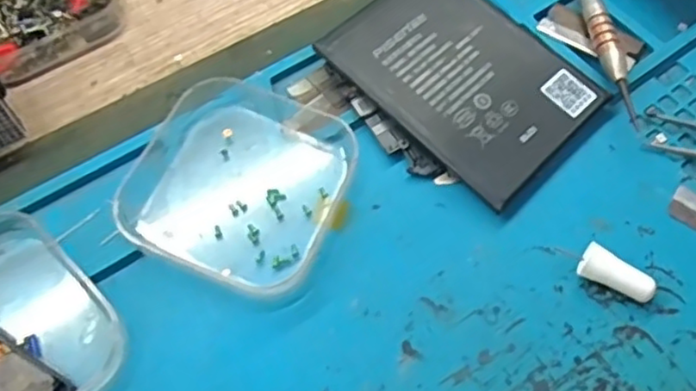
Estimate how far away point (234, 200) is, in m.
0.20
